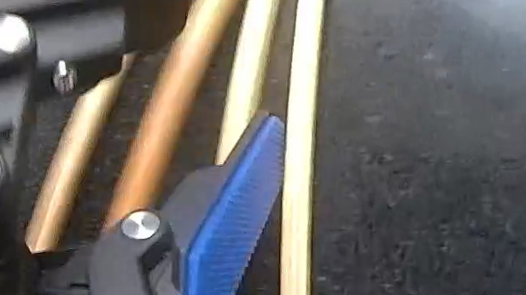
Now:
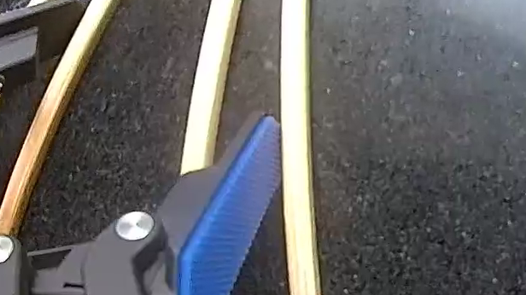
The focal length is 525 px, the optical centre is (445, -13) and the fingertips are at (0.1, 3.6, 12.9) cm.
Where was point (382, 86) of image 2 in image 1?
[390, 85]
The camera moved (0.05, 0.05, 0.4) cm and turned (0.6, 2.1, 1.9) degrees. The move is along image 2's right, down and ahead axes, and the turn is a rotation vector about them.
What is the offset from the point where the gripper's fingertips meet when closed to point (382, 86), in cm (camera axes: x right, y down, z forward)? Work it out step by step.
In image 1: (390, 85)
Lens distortion: small
Corrected for the turn = (390, 85) rotated by (-0.6, -2.1, -1.9) degrees = (374, 93)
Shift in x = 374 − 382 = -8 px, too small to triangulate
Depth ≈ 12.7 cm
Right of the camera = (x − centre x) × depth / focal length = (382 − 445) × 12.7 / 525 = -1.5 cm
Down from the camera = (y − centre y) × depth / focal length = (86 − (-13)) × 12.7 / 525 = 2.4 cm
From the fingertips = (right, down, depth) − fingertips = (-1.5, 2.4, 12.7) − (0.1, 3.6, 12.9) = (-1.6, -1.2, -0.2) cm
Between the fingers? maybe
